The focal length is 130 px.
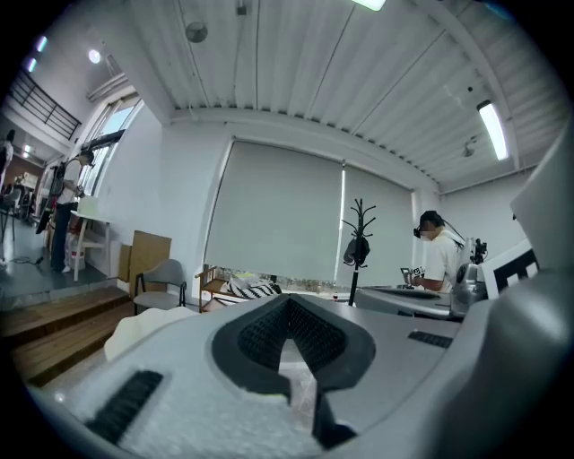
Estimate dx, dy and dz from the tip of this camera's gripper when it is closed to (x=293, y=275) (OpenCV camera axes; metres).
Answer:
(0.068, 0.535, 1.552)

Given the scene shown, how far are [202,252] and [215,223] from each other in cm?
39.0

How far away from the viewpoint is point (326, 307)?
0.08 m

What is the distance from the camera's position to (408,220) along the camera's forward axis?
2103 mm

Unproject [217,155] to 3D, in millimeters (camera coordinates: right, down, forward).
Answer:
(-885, -936, 1471)

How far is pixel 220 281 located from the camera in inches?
48.83

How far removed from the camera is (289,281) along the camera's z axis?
1.76 metres

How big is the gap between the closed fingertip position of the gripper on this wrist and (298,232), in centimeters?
162.4

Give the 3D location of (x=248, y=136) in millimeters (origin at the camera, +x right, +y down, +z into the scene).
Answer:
(-566, -1357, 1707)

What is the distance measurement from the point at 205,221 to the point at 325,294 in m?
1.89

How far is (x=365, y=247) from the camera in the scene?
1257 mm

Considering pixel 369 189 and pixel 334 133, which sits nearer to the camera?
pixel 334 133

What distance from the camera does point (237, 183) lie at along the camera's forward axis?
1677mm

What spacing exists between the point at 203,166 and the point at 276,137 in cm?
108.3

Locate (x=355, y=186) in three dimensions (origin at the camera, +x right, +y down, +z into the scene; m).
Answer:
(1.075, -0.690, 1.957)

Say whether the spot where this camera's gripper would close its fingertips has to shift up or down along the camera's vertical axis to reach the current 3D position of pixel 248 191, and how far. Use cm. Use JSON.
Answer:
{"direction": "up", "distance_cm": 55.1}

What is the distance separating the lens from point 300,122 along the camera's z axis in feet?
5.30

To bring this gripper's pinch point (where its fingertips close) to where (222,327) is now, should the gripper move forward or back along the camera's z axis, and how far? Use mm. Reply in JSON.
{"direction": "back", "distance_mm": 51}

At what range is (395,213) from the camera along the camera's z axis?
204.4cm

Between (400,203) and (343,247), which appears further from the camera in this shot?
(400,203)

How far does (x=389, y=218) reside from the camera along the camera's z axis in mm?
2007

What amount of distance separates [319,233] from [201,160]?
1816mm

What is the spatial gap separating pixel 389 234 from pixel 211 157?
2.91m

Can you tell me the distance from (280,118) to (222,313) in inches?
86.17
